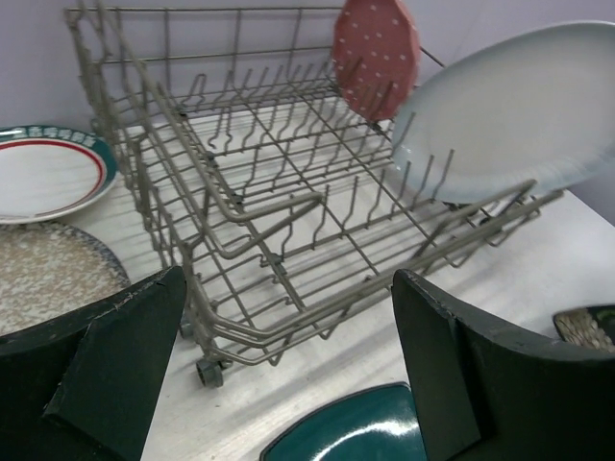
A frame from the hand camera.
Q1. Depth of point [167, 79] from the viewer? Use m. Roughly is fine.
A1. 0.56 metres.

Q2. What distance separates point [80, 122] from the camera? Use m. Roughly is fine.
A2. 0.53 metres.

Q3. I want to know how far point [464, 43] is from the camera. Use m. Roughly is fine.
A3. 0.87 metres.

